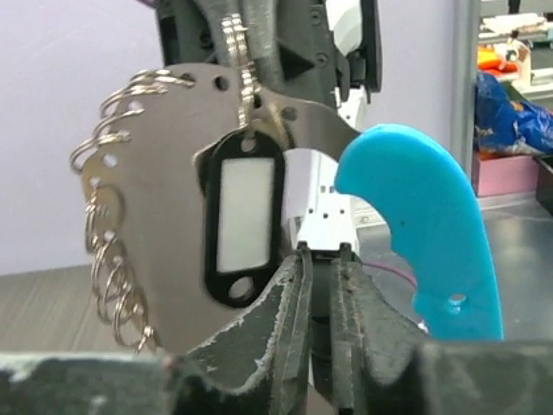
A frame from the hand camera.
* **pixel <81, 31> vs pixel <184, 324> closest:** pixel <184, 324>
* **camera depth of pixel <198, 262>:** 147 millimetres
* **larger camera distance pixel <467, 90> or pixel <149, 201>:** pixel <467, 90>
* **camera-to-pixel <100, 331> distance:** 721 millimetres
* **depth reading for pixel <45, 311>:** 779 millimetres
